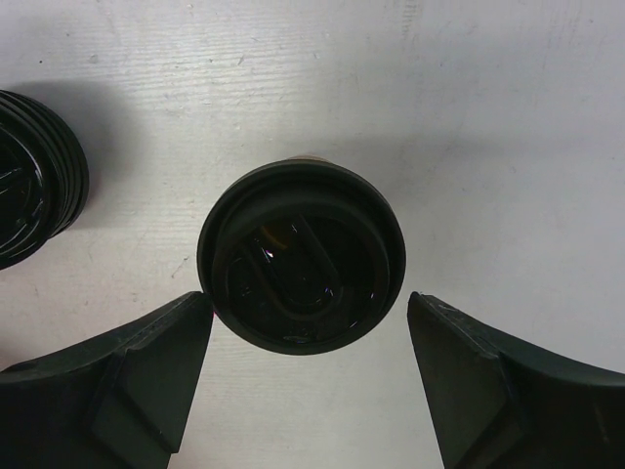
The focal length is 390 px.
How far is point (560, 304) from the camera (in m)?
0.278
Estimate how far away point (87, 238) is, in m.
0.259
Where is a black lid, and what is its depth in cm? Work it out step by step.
Pixel: (303, 251)
Edge pixels: (214, 304), (390, 209)
Size in pixels = sqrt((390 - 214)^2 + (304 - 209)^2) = 200 px
Physical size: about 8.1 cm
Depth = focal length * physical size / size in pixels = 390 * 8.1 / 200 = 15.8 cm
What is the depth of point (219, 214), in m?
0.151
